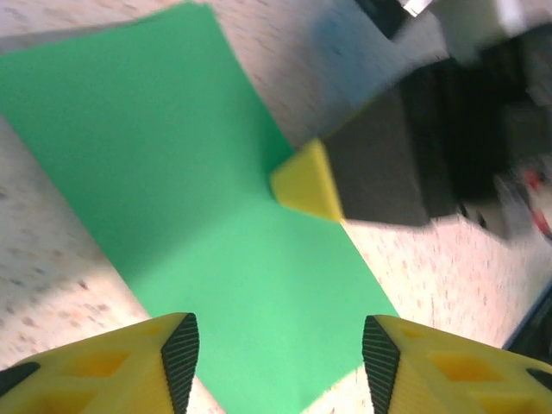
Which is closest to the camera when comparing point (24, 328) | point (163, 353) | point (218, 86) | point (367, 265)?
point (163, 353)

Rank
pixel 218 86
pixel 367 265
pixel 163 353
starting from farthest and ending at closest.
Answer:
1. pixel 367 265
2. pixel 218 86
3. pixel 163 353

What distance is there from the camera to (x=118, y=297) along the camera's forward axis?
134 mm

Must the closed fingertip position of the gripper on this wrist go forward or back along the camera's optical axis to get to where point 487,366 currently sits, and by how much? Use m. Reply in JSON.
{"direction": "back", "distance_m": 0.030}

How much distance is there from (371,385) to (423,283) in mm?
174

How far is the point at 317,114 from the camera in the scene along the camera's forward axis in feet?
0.608

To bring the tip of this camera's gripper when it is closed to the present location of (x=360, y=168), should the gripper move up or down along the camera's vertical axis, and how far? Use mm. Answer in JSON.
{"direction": "up", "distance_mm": 49}

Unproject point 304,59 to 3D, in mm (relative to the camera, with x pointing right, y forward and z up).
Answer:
(16, 180, 79)

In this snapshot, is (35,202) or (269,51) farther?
(269,51)

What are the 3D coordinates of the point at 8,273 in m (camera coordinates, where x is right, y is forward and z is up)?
(-0.093, 0.115, -0.023)

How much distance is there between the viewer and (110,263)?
0.132 meters

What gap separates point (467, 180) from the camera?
128 millimetres

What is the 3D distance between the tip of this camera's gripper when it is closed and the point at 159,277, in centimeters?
7.0

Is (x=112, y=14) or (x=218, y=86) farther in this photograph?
(x=218, y=86)

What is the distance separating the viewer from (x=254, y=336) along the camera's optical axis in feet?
0.548

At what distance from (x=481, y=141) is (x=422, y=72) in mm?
33

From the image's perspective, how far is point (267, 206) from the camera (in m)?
0.169

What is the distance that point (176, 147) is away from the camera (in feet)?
0.472

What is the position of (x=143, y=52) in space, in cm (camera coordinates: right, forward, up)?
(-5.4, 13.6, 6.3)

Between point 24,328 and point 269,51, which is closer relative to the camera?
point 24,328

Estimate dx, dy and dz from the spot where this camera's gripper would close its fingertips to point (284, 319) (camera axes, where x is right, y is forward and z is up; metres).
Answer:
(0.003, 0.083, -0.025)

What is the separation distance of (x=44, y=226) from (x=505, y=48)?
6.47 inches

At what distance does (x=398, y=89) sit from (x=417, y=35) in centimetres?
14.1

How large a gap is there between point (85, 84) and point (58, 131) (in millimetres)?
21

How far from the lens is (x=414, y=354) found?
6.6 cm

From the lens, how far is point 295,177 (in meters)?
0.148

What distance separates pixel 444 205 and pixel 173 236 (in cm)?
11.3
